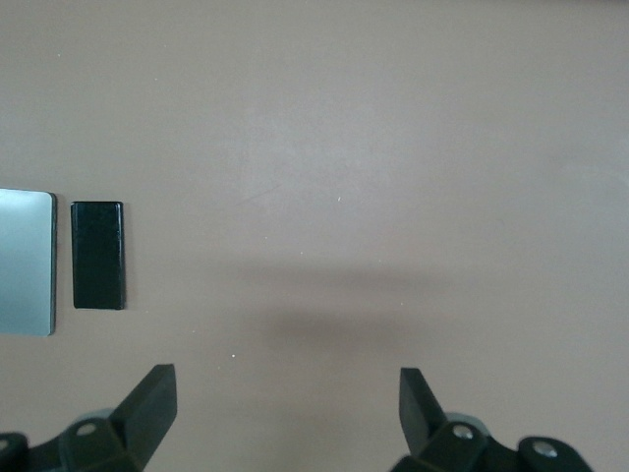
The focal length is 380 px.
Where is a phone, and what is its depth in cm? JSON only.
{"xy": [96, 220], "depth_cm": 53.9}
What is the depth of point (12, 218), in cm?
53.5
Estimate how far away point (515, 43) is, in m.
0.521
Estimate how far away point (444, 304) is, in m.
0.551
